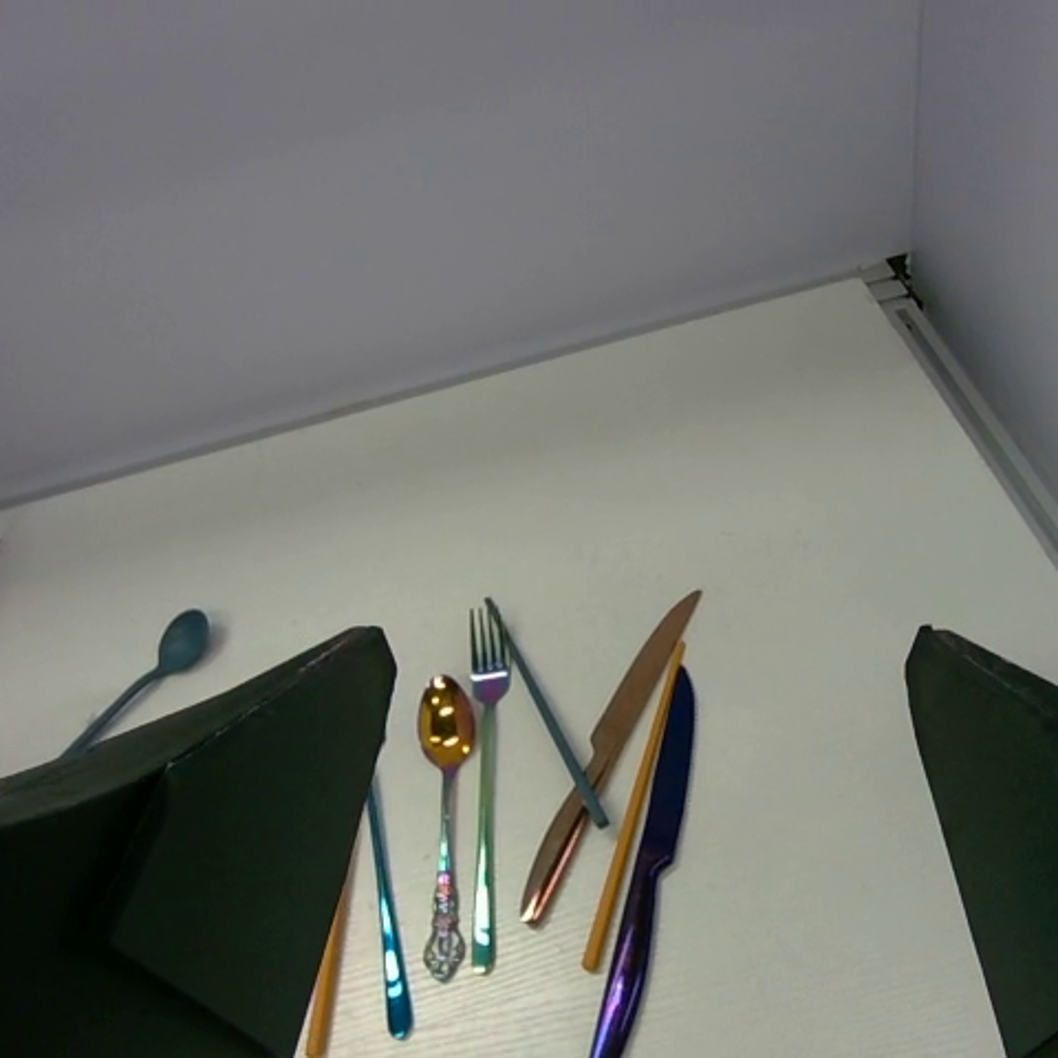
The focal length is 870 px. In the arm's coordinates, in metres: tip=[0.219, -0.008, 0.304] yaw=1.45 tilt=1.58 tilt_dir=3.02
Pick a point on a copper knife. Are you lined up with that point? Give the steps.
Copper knife: pixel (629, 704)
Going straight down, the gripper lands at: (777, 1033)
Offset right in the image ~ -0.069 m
Offset up in the image ~ 0.169 m
Image right, in the arm's axes = (cos(yaw), sin(yaw)) = (cos(1.45), sin(1.45)) = (0.121, 0.993)
Image up, in the arm's axes = (-sin(yaw), cos(yaw)) = (-0.993, 0.121)
Move = offset right * image right + offset up * image up = -0.069 * (0.121, 0.993) + 0.169 * (-0.993, 0.121) = (-0.176, -0.048) m
Target = tip + move = (0.219, -0.008) + (-0.176, -0.048) = (0.043, -0.056) m
Length of the move = sqrt((-0.176)**2 + (-0.048)**2) = 0.182 m
Lined up (within 0.02 m)? 0.182 >= 0.02, so no
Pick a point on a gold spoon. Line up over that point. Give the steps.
Gold spoon: pixel (446, 715)
Going straight down, the gripper lands at: (777, 1033)
Offset right in the image ~ -0.172 m
Offset up in the image ~ 0.163 m
Image right, in the arm's axes = (cos(yaw), sin(yaw)) = (cos(1.45), sin(1.45)) = (0.121, 0.993)
Image up, in the arm's axes = (-sin(yaw), cos(yaw)) = (-0.993, 0.121)
Move = offset right * image right + offset up * image up = -0.172 * (0.121, 0.993) + 0.163 * (-0.993, 0.121) = (-0.183, -0.151) m
Target = tip + move = (0.219, -0.008) + (-0.183, -0.151) = (0.036, -0.159) m
Length of the move = sqrt((-0.183)**2 + (-0.151)**2) = 0.237 m
Already lined up (within 0.02 m)? 0.237 >= 0.02, so no
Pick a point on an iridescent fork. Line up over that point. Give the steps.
Iridescent fork: pixel (486, 640)
Going straight down, the gripper lands at: (777, 1033)
Offset right in the image ~ -0.161 m
Offset up in the image ~ 0.224 m
Image right, in the arm's axes = (cos(yaw), sin(yaw)) = (cos(1.45), sin(1.45)) = (0.121, 0.993)
Image up, in the arm's axes = (-sin(yaw), cos(yaw)) = (-0.993, 0.121)
Move = offset right * image right + offset up * image up = -0.161 * (0.121, 0.993) + 0.224 * (-0.993, 0.121) = (-0.242, -0.133) m
Target = tip + move = (0.219, -0.008) + (-0.242, -0.133) = (-0.023, -0.141) m
Length of the move = sqrt((-0.242)**2 + (-0.133)**2) = 0.276 m
Already lined up (within 0.02 m)? 0.276 >= 0.02, so no
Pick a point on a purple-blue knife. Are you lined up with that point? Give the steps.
Purple-blue knife: pixel (677, 748)
Going straight down, the gripper lands at: (777, 1033)
Offset right in the image ~ -0.041 m
Offset up in the image ~ 0.139 m
Image right, in the arm's axes = (cos(yaw), sin(yaw)) = (cos(1.45), sin(1.45)) = (0.121, 0.993)
Image up, in the arm's axes = (-sin(yaw), cos(yaw)) = (-0.993, 0.121)
Move = offset right * image right + offset up * image up = -0.041 * (0.121, 0.993) + 0.139 * (-0.993, 0.121) = (-0.143, -0.024) m
Target = tip + move = (0.219, -0.008) + (-0.143, -0.024) = (0.076, -0.032) m
Length of the move = sqrt((-0.143)**2 + (-0.024)**2) = 0.145 m
Lined up (within 0.02 m)? 0.145 >= 0.02, so no
